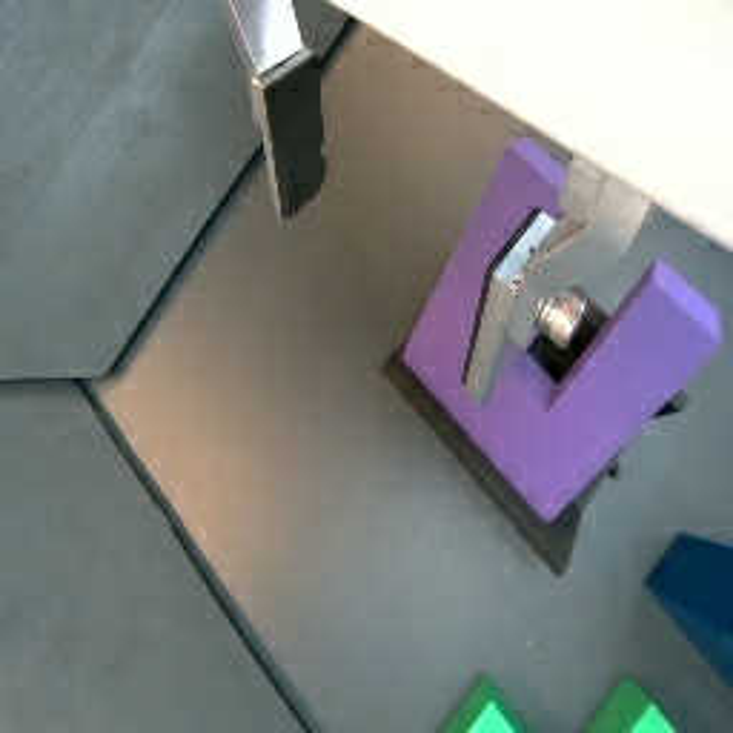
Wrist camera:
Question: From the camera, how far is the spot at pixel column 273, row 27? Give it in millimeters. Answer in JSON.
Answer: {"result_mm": 135}

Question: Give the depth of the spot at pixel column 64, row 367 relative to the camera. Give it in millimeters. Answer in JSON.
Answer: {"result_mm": 295}

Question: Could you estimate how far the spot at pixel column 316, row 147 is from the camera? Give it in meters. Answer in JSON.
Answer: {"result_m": 0.163}

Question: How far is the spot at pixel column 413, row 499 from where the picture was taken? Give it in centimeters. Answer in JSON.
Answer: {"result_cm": 26.8}

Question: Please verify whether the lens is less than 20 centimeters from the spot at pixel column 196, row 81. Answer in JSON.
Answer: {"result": false}

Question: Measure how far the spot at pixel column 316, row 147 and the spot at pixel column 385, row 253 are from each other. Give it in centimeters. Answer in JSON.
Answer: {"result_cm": 13.1}

